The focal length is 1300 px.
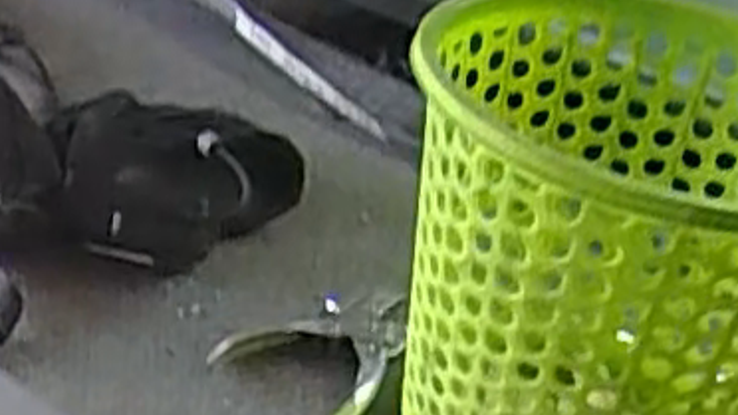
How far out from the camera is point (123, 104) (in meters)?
0.97

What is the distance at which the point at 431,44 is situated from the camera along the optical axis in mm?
659

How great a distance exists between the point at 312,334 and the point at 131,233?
0.475ft

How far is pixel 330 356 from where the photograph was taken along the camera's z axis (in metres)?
0.81

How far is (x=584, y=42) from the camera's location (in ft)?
2.49

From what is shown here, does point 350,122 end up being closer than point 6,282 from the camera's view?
No

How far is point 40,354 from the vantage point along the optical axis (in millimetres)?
768

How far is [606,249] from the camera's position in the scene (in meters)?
0.57

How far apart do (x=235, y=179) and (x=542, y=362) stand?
1.060ft

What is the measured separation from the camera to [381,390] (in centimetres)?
76.6

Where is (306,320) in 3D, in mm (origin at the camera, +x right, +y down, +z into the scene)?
(-40, 72, 826)

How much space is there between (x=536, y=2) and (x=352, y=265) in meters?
0.26

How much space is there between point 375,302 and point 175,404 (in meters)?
0.16

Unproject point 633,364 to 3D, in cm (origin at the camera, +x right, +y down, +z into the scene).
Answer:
(12.0, 7.1, 59.8)

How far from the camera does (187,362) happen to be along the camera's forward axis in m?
0.78

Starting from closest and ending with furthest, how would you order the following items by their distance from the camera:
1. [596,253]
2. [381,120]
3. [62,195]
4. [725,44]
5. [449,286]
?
[596,253] < [449,286] < [725,44] < [62,195] < [381,120]

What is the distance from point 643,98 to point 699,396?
0.736 ft

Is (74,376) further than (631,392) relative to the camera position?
Yes

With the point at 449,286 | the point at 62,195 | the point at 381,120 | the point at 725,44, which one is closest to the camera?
the point at 449,286

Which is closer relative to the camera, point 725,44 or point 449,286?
point 449,286

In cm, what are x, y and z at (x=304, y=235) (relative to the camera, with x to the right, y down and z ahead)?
(-4.7, 2.0, 94.7)

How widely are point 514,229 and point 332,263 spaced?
0.34 m

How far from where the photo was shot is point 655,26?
77.9 centimetres
